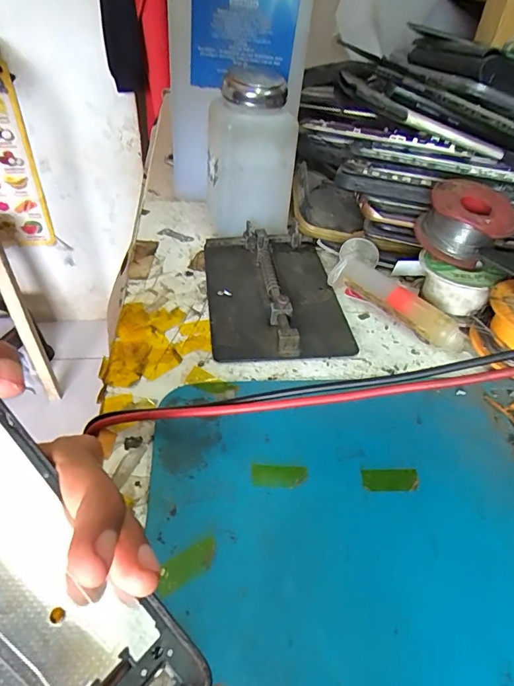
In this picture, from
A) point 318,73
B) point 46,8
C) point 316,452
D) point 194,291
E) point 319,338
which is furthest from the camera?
point 46,8

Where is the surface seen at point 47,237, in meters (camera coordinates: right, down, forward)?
(-0.679, -0.342, 1.419)

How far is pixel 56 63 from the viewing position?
1.119m

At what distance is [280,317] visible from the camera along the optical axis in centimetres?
24.6

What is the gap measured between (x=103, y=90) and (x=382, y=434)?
1280mm

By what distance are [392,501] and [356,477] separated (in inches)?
0.65

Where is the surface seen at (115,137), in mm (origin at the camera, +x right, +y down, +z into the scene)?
(-407, -591, 1256)

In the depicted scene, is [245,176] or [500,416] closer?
[500,416]

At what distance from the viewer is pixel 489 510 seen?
17.5 centimetres

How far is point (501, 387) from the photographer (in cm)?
22.3

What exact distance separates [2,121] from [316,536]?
4.568ft

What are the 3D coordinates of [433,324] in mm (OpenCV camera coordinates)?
(98, -10, 242)

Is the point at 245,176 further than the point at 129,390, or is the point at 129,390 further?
the point at 245,176

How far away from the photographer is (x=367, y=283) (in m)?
0.264

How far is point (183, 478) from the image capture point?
0.176m

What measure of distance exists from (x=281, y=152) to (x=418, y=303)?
0.131 meters

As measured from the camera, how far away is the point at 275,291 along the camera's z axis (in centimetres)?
26.3

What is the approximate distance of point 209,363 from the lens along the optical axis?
226mm

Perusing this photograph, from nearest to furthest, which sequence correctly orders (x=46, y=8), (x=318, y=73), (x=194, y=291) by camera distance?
(x=194, y=291) < (x=318, y=73) < (x=46, y=8)

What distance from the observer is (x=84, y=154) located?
1.268 m

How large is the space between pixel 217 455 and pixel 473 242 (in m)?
0.188

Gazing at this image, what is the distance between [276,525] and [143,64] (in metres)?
1.299

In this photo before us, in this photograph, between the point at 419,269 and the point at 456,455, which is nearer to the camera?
the point at 456,455
